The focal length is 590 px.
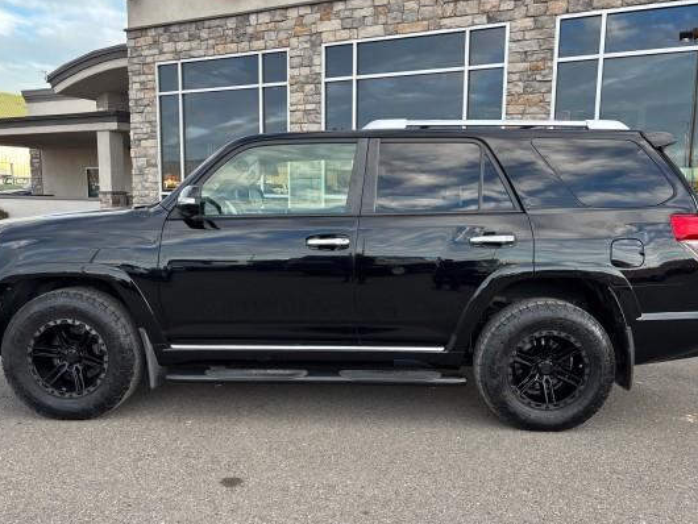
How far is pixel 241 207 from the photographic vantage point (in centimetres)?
385

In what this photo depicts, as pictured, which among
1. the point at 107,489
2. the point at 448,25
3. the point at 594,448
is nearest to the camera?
the point at 107,489

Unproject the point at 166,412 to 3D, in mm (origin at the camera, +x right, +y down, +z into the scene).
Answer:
(-1244, 1030, 3987)

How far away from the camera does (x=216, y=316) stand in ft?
12.2

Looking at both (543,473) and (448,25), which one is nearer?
(543,473)

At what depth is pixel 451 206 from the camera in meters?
3.72

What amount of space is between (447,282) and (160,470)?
1958 mm

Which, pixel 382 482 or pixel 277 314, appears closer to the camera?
pixel 382 482

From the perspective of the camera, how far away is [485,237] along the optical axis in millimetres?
3602

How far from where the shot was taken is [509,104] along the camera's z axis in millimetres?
9487

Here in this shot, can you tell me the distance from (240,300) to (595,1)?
7785 millimetres

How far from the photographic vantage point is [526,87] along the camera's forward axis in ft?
30.6

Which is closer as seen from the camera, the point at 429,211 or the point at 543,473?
the point at 543,473

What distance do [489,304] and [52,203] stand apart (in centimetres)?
1697

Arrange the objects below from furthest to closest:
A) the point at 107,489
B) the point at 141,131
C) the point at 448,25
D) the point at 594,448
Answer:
the point at 141,131, the point at 448,25, the point at 594,448, the point at 107,489

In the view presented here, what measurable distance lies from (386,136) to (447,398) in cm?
195

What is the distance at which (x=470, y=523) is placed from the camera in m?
2.64

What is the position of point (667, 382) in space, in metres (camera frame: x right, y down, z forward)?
(2.58, 0.98, 4.74)

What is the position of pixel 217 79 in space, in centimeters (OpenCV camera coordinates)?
(-265, -369, 1205)

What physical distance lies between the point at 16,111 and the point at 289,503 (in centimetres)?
6606

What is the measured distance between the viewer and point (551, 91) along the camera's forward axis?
30.2ft

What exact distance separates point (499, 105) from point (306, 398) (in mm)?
6967

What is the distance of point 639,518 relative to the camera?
8.83 feet
